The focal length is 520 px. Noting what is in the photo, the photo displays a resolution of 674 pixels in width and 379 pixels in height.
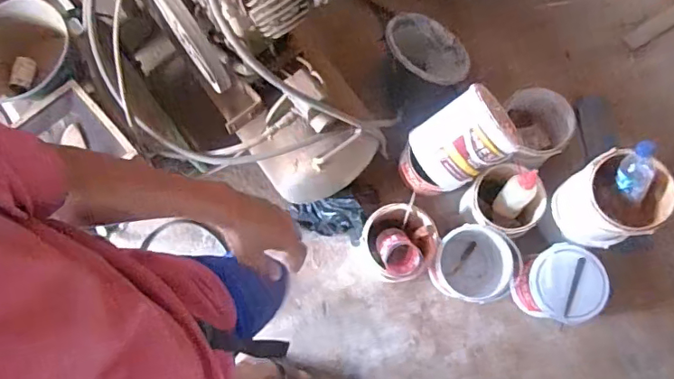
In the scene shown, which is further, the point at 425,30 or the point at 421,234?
the point at 425,30

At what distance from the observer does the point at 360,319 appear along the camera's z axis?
1383 millimetres

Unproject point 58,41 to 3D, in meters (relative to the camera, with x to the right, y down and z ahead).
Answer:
(-0.630, -0.334, 1.168)

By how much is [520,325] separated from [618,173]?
48.4cm

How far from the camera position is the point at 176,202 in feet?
1.847

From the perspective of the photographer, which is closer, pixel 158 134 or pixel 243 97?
pixel 158 134

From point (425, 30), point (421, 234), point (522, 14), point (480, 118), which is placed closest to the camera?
point (480, 118)

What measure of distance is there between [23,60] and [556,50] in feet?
4.744

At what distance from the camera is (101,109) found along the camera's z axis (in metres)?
1.108

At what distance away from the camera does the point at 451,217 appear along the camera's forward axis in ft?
4.573

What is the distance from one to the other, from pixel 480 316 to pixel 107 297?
117.2 centimetres

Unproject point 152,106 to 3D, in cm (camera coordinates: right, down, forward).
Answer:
(-48.1, -21.5, 134.5)

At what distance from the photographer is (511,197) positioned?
1273mm

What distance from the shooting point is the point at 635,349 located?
4.427ft

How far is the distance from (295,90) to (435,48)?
576 mm

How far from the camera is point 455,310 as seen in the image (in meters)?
1.374

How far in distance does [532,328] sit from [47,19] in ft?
4.522

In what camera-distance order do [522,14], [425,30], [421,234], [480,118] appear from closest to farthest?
[480,118] < [421,234] < [425,30] < [522,14]

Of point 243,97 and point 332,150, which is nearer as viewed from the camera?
point 332,150

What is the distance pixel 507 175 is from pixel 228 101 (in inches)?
29.44

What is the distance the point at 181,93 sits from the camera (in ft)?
5.209

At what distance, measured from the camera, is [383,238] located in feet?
4.066

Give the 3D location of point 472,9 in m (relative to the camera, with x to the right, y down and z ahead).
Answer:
(0.433, -0.574, 1.645)
